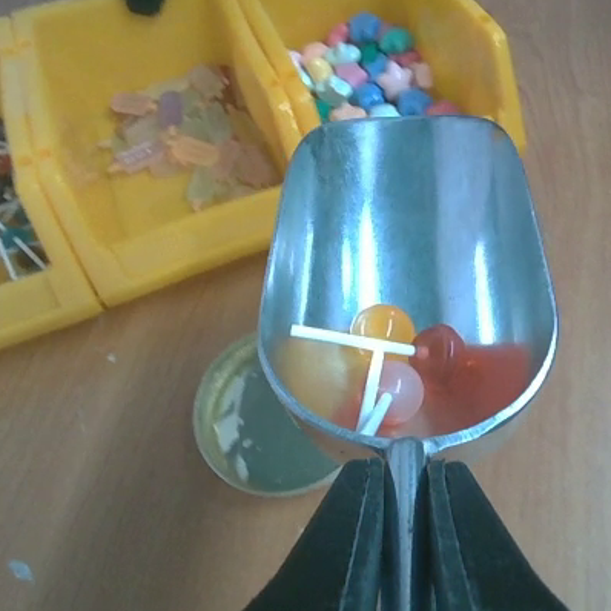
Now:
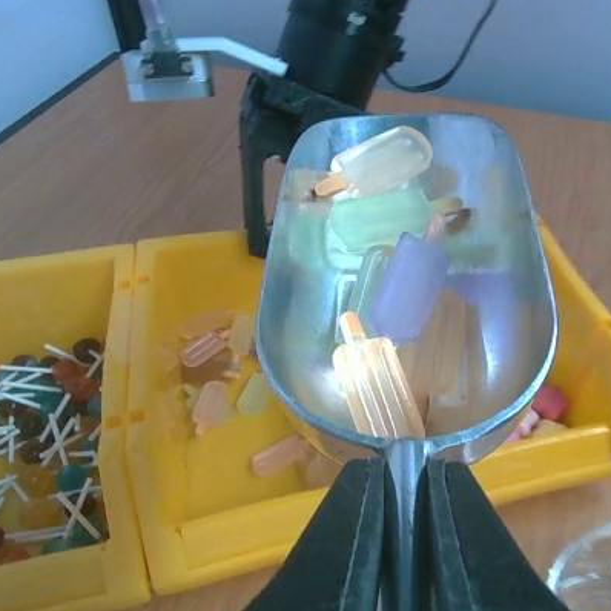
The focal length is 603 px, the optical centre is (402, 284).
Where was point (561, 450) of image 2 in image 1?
hidden
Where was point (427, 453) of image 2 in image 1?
on the gripper
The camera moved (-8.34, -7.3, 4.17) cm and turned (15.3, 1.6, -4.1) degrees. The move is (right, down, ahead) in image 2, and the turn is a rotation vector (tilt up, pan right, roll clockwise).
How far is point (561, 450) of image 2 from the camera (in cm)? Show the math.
Match in image 1: hidden, so can't triangulate
Depth by eye ≈ 29.9 cm
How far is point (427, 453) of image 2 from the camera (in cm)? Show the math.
Match in image 1: it moves with the camera, so can't triangulate
Depth by eye ≈ 9.4 cm
